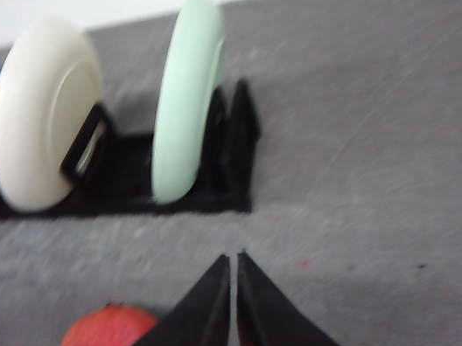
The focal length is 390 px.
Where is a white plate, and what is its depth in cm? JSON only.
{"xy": [48, 88], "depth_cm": 33.7}
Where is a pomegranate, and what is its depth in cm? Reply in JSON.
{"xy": [101, 335], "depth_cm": 26.3}
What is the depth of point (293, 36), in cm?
56.7
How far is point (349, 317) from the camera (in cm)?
29.6
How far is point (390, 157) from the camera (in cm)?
38.2
